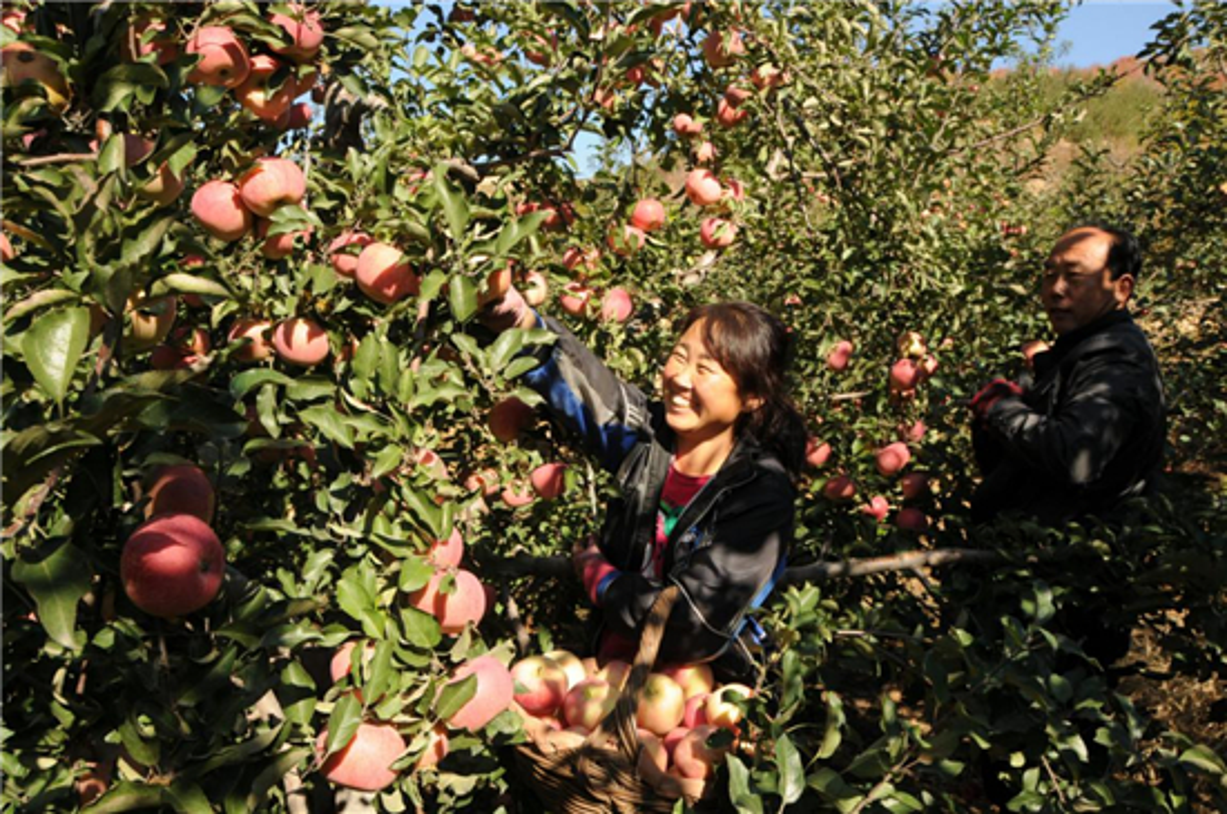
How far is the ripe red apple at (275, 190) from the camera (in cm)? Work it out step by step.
Edge pixels: (237, 186), (306, 186)
True size ≈ 11.2 cm
Size in pixels = 306 − 237 = 69 px
Focal length ≈ 880 px
Depth = focal length × true size / size in pixels = 880 × 11.2 / 69 = 142.8 cm
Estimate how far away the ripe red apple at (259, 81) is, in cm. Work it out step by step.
Edge pixels: (278, 61), (253, 114)
True size ≈ 9.6 cm
Size in pixels = √((278 − 253)² + (114 − 61)²) = 59 px
Depth = focal length × true size / size in pixels = 880 × 9.6 / 59 = 143.2 cm
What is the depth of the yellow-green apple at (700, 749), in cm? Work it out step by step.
Edge pixels: (701, 725), (700, 779)
True size ≈ 9.0 cm
Size in pixels = √((701 − 700)² + (779 − 725)²) = 54 px
Depth = focal length × true size / size in pixels = 880 × 9.0 / 54 = 146.7 cm
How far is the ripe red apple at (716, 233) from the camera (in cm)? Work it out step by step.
Edge pixels: (699, 233), (737, 233)
True size ≈ 11.3 cm
Size in pixels = 737 − 699 = 38 px
Depth = focal length × true size / size in pixels = 880 × 11.3 / 38 = 261.7 cm
